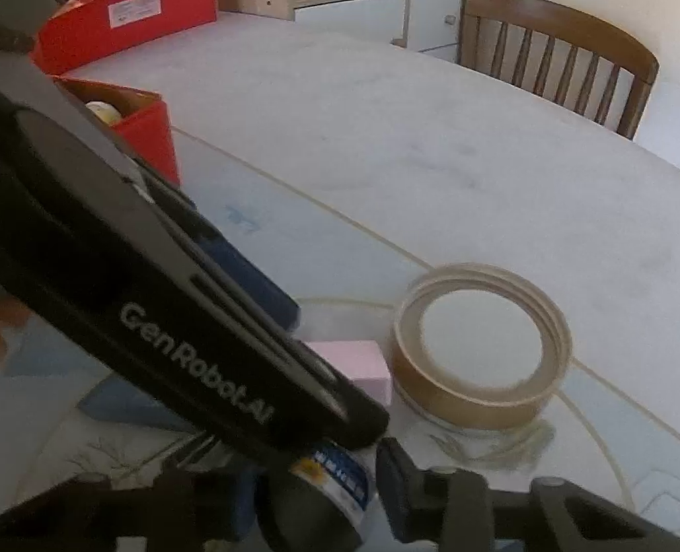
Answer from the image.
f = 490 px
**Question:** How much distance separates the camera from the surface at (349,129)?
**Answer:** about 37 centimetres

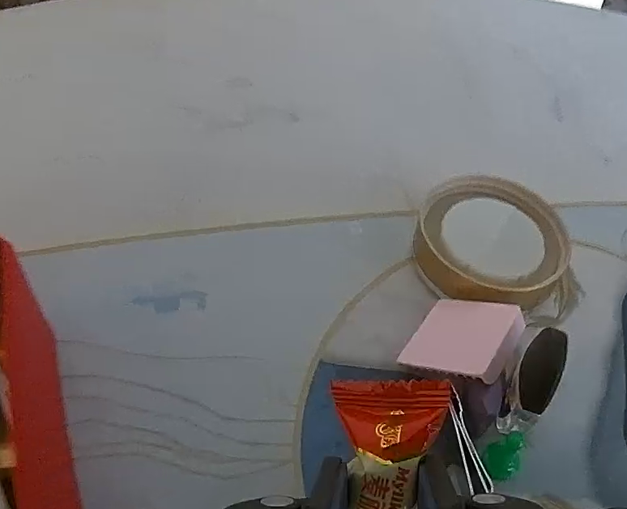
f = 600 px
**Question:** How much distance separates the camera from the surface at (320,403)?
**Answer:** about 24 centimetres

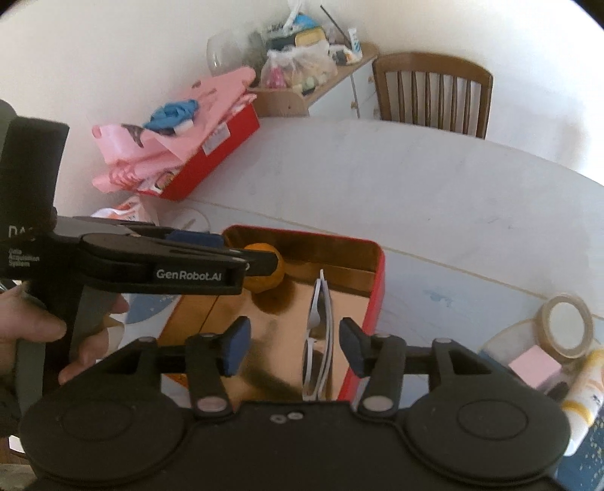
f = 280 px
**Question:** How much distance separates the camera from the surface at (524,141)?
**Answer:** about 77 centimetres

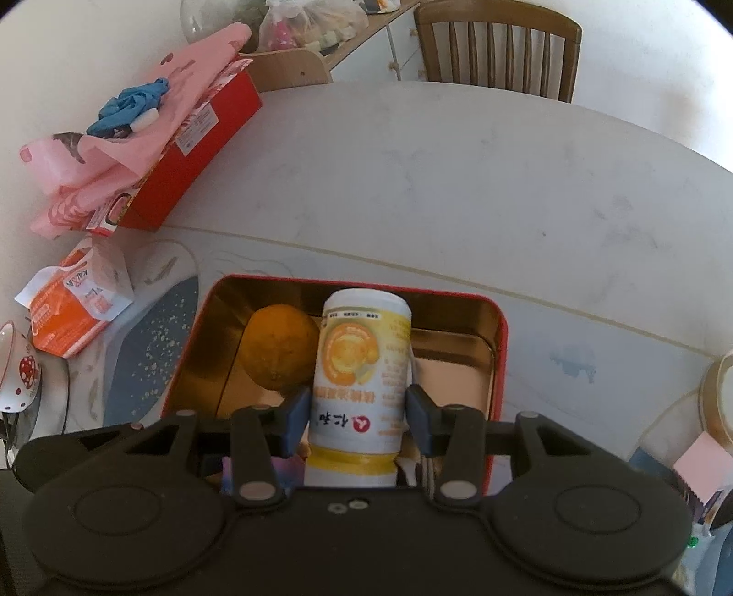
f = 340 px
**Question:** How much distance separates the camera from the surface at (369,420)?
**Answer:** about 13 centimetres

